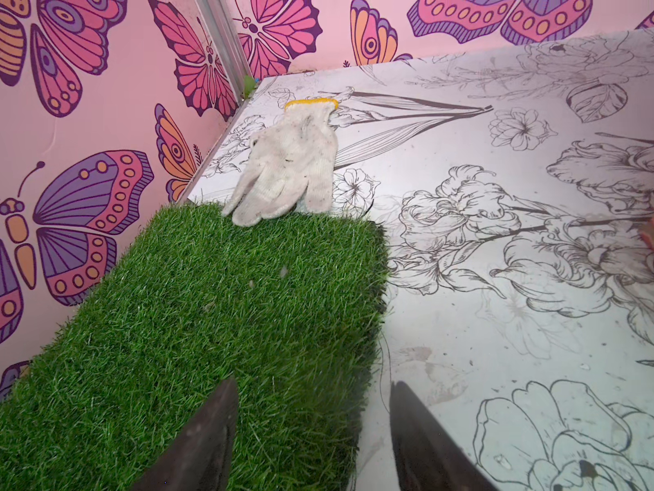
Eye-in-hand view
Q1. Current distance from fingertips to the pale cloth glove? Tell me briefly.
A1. 10.6 inches away.

